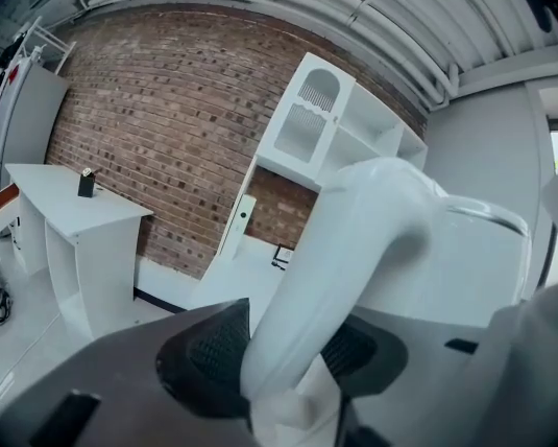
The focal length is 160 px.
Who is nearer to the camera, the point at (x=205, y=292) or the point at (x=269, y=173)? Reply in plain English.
The point at (x=205, y=292) is closer to the camera.
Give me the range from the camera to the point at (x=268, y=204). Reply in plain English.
About 41.4 inches from the camera.
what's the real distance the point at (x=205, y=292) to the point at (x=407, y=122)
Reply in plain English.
About 77.4 inches.
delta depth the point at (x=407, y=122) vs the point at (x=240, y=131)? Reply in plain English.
6.1 inches more distance.
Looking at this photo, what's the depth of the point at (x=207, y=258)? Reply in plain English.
About 42.0 inches.
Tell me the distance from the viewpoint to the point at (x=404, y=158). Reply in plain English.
It's roughly 39.0 inches from the lens.
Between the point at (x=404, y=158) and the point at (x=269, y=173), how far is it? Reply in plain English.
approx 41.7 inches
